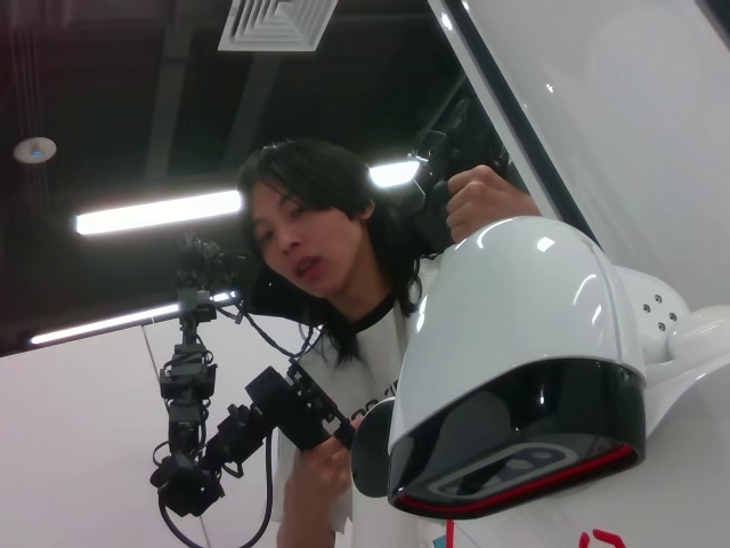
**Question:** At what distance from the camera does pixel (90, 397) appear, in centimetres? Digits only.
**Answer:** 141.6

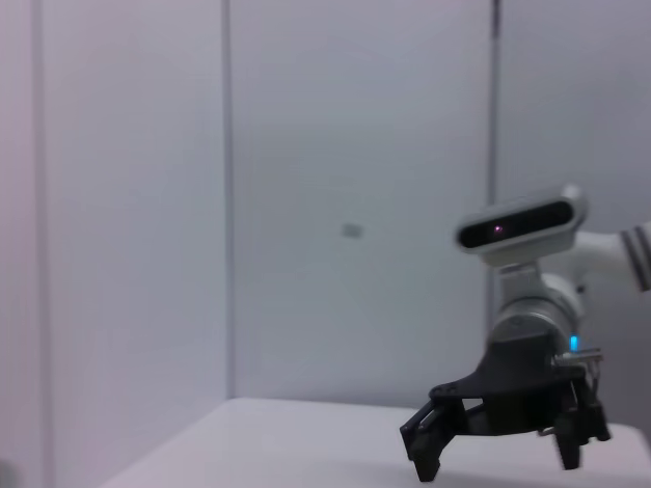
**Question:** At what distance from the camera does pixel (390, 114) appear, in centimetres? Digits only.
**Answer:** 88.3

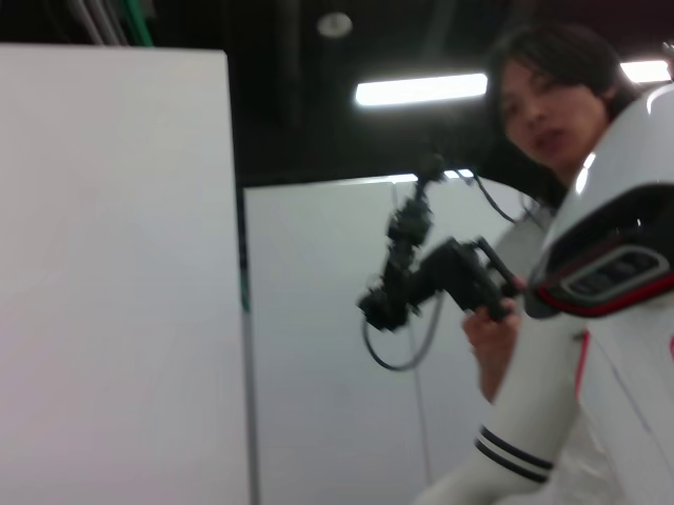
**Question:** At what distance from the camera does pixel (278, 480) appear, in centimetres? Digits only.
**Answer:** 140.2

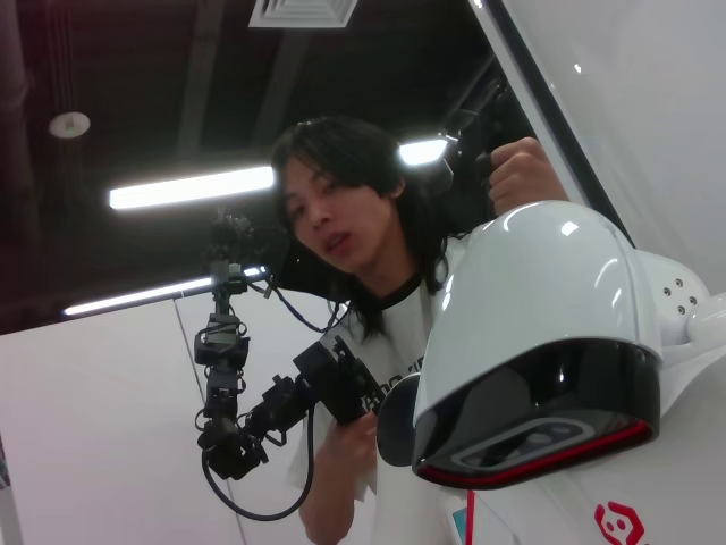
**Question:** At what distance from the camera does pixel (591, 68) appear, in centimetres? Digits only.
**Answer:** 51.1

